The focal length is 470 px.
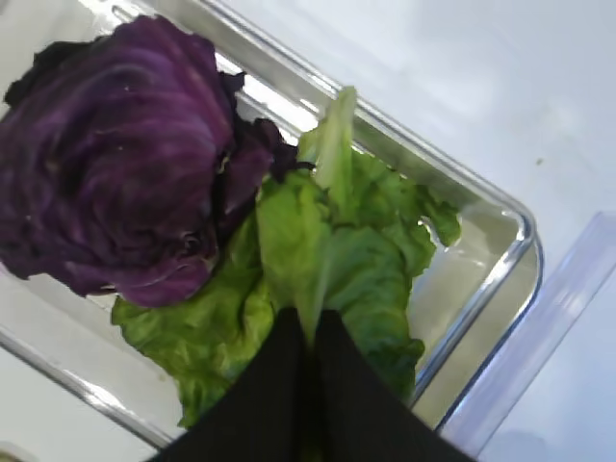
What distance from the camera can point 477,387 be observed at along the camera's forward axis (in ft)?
0.679

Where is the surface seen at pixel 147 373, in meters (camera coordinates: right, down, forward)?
(-0.072, 0.070, 0.209)

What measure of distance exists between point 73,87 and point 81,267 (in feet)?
0.206

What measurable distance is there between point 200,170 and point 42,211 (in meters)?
0.055

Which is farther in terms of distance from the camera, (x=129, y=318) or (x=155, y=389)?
(x=155, y=389)

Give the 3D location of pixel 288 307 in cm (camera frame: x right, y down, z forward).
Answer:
(-0.5, 2.2, 11.3)

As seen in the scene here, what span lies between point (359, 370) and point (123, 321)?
0.415ft

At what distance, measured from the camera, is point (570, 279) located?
20.4 cm

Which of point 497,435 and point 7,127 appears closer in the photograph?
point 7,127

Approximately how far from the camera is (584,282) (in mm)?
204

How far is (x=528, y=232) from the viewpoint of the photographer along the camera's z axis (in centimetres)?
17.9

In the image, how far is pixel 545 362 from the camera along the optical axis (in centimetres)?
20.8

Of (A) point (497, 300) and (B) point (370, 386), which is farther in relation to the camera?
(A) point (497, 300)

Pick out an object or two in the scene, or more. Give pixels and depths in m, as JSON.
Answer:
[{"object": "cabbage", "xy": [126, 155], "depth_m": 0.164}]

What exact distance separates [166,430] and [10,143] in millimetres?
135

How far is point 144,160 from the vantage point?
0.165 metres

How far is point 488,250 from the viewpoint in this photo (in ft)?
0.654

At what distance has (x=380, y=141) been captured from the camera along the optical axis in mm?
183
